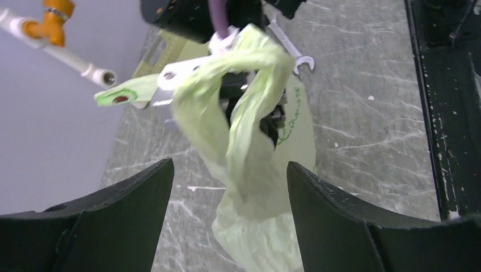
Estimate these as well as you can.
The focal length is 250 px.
Compared with the jaws, the wrench is off to the right.
The plastic bag seen at [227, 147] lies roughly 0.5 inches from the fingertips.
From the viewpoint of this photo, the wrench is 20.4 inches away.
